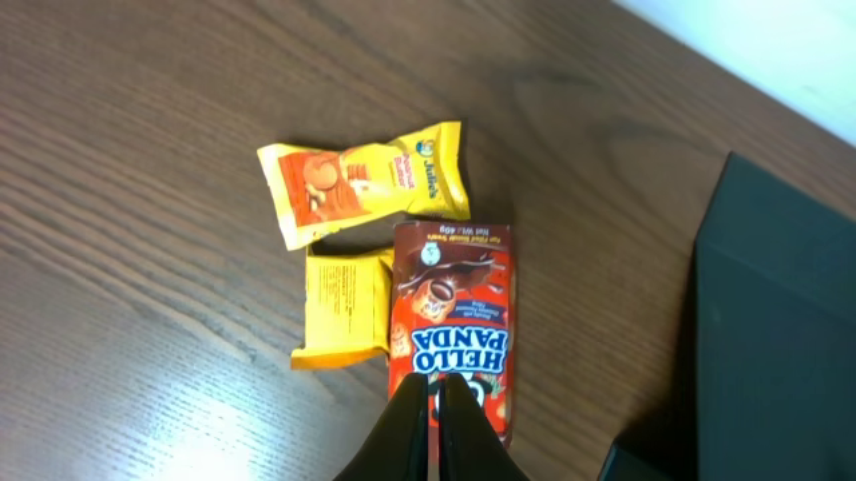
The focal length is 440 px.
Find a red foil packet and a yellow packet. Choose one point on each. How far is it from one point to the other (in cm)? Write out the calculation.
Red foil packet: at (452, 267), depth ≈ 26.0 cm
Yellow packet: at (337, 189), depth ≈ 26.5 cm
Difference in the image plane ≈ 8.5 cm
Depth difference = 26.5 − 26.0 = 0.5 cm
Distance = √(difference in the image plane² + depth difference²) = √(8.5² + 0.5²) = 8.5 cm
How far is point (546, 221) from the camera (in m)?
0.314
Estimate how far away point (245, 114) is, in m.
0.286
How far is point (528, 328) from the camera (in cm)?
30.8
